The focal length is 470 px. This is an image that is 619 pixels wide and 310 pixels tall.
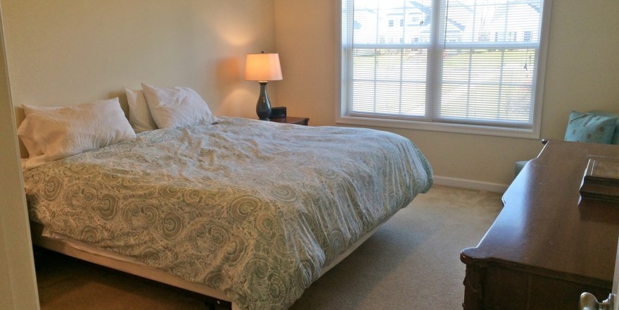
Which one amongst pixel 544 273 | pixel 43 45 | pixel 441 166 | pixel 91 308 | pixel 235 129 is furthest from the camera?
pixel 441 166

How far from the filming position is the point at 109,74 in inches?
139

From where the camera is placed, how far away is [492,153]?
4391 mm

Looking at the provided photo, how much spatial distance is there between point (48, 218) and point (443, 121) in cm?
351

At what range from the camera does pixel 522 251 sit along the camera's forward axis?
4.06 feet

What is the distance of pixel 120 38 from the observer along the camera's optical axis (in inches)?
142

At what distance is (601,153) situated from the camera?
2297mm

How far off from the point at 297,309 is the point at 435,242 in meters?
1.29

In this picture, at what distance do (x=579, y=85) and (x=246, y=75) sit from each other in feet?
9.78

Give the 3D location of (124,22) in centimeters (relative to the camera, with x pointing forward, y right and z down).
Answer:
(362, -141, -101)

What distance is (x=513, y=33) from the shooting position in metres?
4.14

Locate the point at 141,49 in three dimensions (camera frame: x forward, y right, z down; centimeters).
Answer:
(379, -134, -84)

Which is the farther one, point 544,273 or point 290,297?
point 290,297

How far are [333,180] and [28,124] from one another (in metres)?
1.88

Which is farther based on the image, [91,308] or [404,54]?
[404,54]

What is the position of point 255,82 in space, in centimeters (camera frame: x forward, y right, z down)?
(512, -58, -79)

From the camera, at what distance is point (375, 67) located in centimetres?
489

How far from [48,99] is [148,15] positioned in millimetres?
1106

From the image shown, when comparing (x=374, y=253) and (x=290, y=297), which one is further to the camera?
(x=374, y=253)

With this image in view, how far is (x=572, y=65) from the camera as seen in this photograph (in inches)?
154

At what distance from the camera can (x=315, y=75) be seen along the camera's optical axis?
5.17 metres

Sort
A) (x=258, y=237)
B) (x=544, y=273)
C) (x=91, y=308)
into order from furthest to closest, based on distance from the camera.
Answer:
(x=91, y=308)
(x=258, y=237)
(x=544, y=273)

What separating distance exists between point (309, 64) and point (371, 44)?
72cm
